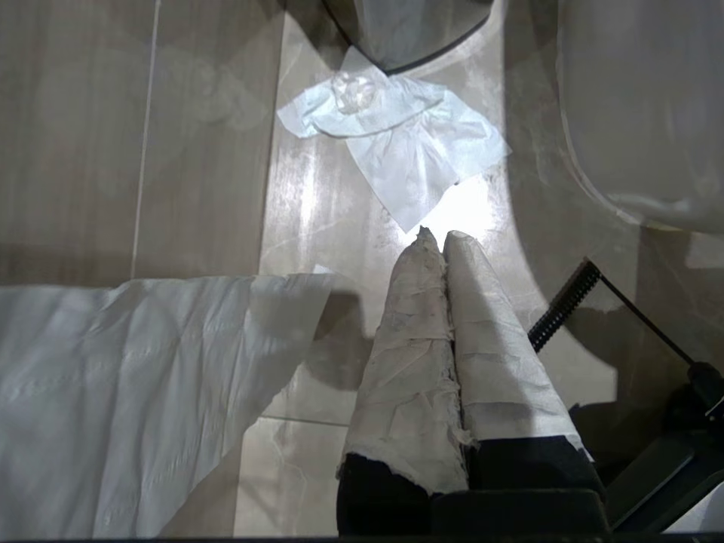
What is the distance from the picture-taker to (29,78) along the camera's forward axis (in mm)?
250

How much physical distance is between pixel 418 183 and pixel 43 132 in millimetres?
409

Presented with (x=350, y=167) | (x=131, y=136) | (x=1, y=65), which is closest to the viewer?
(x=1, y=65)

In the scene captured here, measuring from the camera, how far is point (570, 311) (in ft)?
1.91

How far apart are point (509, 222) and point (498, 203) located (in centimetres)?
2.7

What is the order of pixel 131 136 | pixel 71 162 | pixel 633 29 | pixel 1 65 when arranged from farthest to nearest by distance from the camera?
pixel 633 29 > pixel 131 136 > pixel 71 162 > pixel 1 65

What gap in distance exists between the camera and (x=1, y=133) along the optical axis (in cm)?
23.9

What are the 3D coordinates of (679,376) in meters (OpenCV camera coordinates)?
(0.390, 0.129, 0.577)

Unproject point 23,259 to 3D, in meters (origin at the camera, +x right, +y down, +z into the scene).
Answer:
(-0.173, -0.006, 0.261)

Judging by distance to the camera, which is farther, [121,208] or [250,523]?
[250,523]

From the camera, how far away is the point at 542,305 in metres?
0.59

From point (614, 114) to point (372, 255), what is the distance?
0.30 meters

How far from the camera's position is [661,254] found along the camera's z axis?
57.7 centimetres

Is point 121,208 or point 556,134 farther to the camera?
point 556,134

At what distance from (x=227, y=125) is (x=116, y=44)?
0.17m

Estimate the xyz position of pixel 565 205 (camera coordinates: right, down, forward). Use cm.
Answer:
(24.7, -8.0, 58.6)

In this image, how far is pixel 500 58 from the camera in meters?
0.59

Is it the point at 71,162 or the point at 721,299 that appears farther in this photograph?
the point at 721,299

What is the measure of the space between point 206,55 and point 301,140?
198mm

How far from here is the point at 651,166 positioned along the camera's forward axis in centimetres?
45.0

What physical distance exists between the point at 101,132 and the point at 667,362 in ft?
2.06

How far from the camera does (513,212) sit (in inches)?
23.27

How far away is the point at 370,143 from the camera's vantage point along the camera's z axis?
1.965 feet
